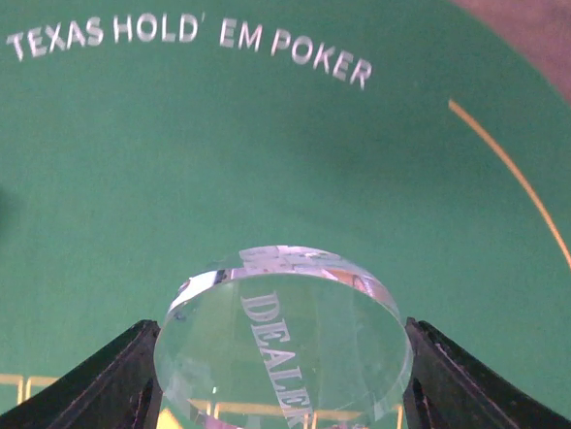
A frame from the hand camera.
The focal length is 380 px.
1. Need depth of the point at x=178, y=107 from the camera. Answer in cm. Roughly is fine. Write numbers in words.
seventeen centimetres
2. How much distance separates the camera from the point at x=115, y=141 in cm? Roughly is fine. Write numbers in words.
seventeen centimetres
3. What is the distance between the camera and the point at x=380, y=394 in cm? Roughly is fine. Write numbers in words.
nine centimetres
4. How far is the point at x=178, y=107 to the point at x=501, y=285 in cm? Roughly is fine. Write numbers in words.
seventeen centimetres
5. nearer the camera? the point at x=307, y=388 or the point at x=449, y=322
the point at x=307, y=388
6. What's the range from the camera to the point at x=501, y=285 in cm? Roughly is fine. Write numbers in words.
eighteen centimetres
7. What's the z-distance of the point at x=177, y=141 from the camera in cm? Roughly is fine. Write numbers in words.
seventeen centimetres
